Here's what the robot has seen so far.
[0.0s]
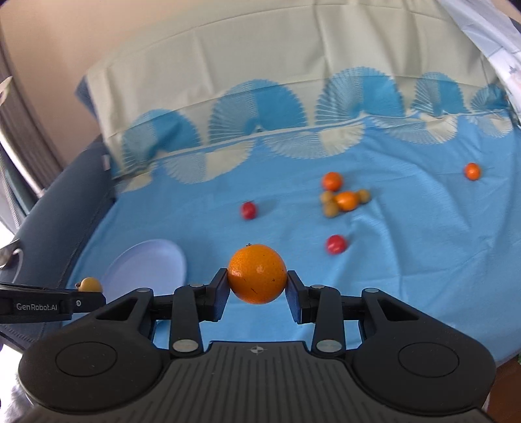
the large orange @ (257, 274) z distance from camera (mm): 121
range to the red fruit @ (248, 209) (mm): 430
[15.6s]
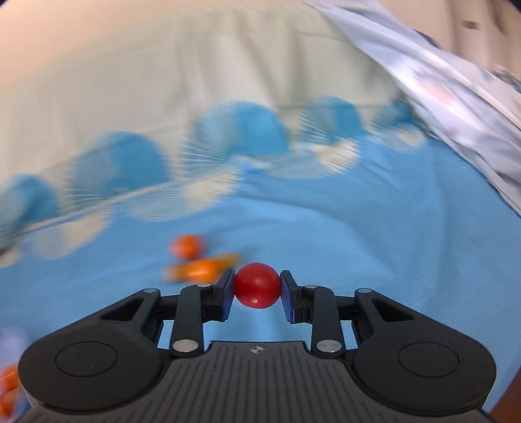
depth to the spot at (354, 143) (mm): 542
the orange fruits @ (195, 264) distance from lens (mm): 285
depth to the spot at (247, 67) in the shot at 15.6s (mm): 483
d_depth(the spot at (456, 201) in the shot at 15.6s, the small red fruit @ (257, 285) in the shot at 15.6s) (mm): 202
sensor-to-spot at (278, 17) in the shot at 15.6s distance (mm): 475
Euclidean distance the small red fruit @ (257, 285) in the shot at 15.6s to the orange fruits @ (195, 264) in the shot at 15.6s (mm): 182
